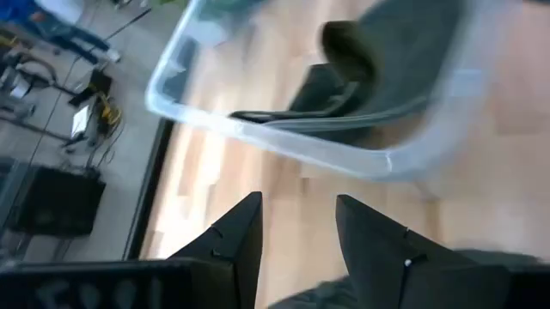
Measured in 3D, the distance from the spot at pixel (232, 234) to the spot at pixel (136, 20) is 14 feet.
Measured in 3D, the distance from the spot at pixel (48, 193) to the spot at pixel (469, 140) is 9 feet.
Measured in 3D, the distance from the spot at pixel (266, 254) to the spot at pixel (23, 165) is 9 feet.
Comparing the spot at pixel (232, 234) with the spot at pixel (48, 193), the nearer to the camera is the spot at pixel (232, 234).
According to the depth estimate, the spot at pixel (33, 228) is 7 feet from the camera.
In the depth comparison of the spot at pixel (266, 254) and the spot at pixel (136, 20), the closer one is the spot at pixel (266, 254).
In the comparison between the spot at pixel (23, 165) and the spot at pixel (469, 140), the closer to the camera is the spot at pixel (469, 140).
